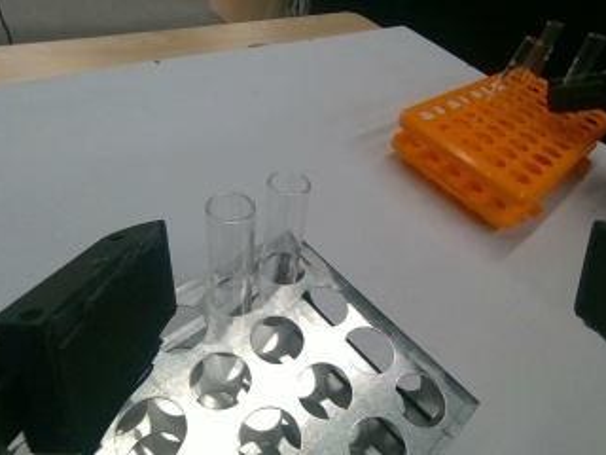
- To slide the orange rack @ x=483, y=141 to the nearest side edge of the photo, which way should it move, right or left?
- right
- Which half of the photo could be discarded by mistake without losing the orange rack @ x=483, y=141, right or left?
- left
